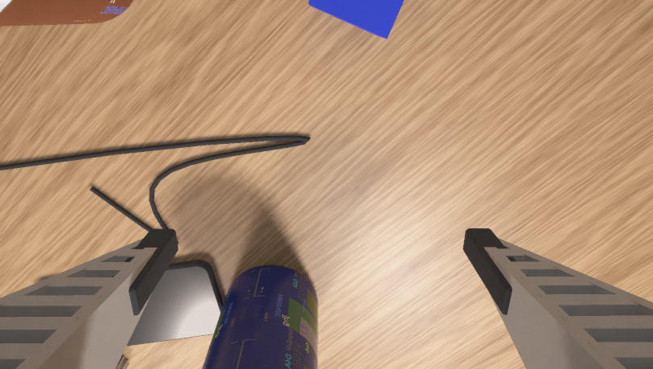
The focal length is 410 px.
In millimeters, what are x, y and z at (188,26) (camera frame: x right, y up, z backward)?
(-86, 99, -255)

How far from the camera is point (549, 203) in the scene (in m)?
0.30

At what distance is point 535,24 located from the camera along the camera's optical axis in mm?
257

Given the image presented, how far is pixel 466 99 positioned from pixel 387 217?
0.330ft

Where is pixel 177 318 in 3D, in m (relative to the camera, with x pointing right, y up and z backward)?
(-0.121, -0.109, -0.330)

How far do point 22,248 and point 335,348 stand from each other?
0.26 m

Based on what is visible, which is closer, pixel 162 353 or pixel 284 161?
pixel 284 161

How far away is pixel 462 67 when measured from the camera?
267 millimetres

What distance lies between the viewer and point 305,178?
29.4cm

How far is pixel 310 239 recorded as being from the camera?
0.31m

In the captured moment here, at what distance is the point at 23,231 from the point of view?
1.009 feet

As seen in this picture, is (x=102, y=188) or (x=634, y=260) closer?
(x=102, y=188)

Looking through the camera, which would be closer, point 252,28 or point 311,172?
point 252,28

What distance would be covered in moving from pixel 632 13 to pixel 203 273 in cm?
33.9

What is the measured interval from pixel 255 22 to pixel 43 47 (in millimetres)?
137

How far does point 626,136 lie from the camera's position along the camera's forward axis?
28.6 centimetres

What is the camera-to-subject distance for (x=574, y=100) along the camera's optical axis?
276 mm
